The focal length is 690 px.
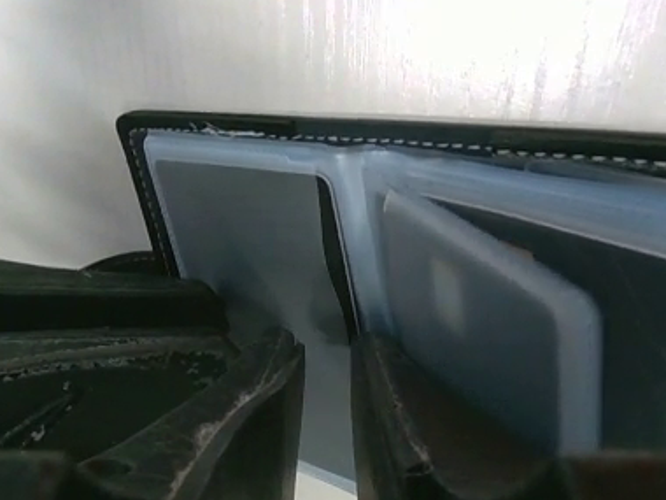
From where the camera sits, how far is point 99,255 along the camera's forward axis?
0.708ft

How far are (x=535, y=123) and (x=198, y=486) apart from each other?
7.7cm

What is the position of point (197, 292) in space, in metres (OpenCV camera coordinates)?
(-0.033, 0.010, 0.170)

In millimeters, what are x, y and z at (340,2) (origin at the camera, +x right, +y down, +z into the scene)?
(1, -44, 122)

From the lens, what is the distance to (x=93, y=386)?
143 mm

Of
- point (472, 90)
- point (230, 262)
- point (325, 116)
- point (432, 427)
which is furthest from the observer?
point (230, 262)

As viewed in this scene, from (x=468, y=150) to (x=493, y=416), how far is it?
47 mm

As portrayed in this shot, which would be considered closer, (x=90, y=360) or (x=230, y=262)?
(x=90, y=360)

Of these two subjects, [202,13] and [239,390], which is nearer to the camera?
[239,390]

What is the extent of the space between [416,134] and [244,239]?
0.05m

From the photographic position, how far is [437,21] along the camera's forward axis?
11.2 centimetres

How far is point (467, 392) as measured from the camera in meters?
0.12

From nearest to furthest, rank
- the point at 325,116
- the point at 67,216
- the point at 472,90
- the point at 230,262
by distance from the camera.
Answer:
the point at 472,90, the point at 325,116, the point at 230,262, the point at 67,216

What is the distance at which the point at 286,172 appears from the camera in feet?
0.46

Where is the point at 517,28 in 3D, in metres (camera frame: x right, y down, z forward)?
(0.028, -0.034, 0.105)

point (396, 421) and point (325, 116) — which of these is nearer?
point (396, 421)

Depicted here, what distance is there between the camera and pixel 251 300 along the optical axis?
0.544 ft

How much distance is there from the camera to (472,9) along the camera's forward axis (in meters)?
0.11

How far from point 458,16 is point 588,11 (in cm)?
2.1

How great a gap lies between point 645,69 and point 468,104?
29mm

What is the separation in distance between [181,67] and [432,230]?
0.242 feet

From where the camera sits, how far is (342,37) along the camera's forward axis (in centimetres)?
12.5

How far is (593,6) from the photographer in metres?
0.10
